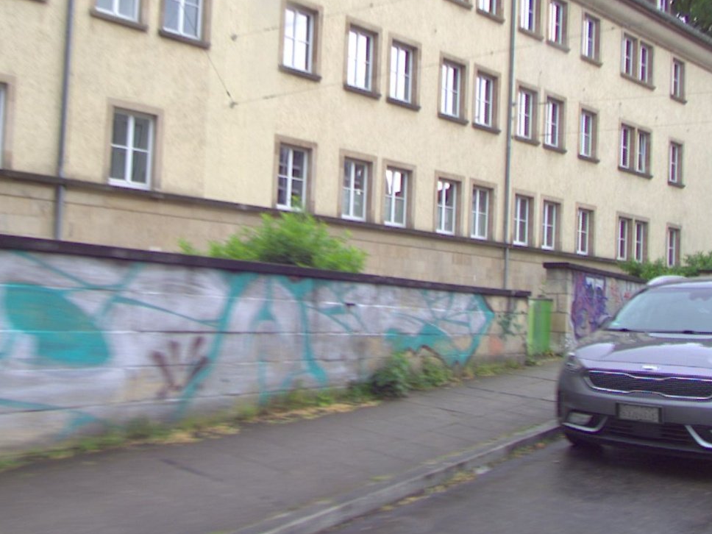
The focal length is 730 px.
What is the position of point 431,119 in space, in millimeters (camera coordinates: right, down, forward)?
(2339, -4567, 24250)

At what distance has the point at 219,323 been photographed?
638cm

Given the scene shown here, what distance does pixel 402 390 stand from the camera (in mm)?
8325

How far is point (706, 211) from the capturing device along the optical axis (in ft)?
125

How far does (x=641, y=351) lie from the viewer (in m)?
6.51

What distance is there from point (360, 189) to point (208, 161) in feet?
18.8

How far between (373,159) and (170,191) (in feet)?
24.3

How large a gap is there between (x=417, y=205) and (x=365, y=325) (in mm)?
15819

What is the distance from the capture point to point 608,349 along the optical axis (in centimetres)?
668

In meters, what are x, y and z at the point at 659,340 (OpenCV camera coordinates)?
(2.52, 0.60, 6.68)

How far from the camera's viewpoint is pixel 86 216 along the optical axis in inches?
626

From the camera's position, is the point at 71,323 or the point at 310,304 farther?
the point at 310,304

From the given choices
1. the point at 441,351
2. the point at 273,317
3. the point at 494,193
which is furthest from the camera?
the point at 494,193

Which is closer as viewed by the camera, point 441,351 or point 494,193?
point 441,351

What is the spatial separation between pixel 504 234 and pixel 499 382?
1768cm

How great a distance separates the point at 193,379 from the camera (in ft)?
20.1

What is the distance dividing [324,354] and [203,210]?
36.9ft

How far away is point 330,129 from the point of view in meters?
21.2

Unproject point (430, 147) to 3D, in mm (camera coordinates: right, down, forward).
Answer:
(2318, -3701, 24223)

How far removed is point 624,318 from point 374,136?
15512 mm

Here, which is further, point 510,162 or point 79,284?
point 510,162

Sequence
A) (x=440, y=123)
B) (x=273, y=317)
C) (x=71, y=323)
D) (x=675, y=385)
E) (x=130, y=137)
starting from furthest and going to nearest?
(x=440, y=123)
(x=130, y=137)
(x=273, y=317)
(x=675, y=385)
(x=71, y=323)

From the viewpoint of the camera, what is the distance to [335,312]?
7794mm
